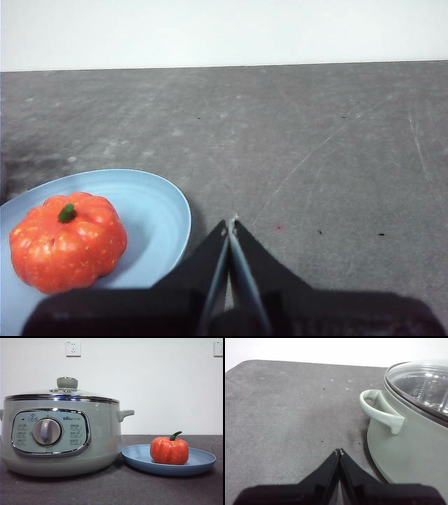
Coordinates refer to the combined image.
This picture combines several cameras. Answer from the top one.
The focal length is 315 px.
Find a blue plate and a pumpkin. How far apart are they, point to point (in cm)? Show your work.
Blue plate: at (165, 211), depth ≈ 31.6 cm
Pumpkin: at (67, 242), depth ≈ 22.2 cm
Offset across the image ≈ 4.9 cm
Depth offset = 31.6 - 22.2 = 9.4 cm
Straight-line distance = √(offset across the image² + depth offset²) = √(4.9² + 9.4²) = 10.6 cm
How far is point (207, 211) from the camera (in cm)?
32.2
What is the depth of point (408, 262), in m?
0.255
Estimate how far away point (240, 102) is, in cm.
55.3
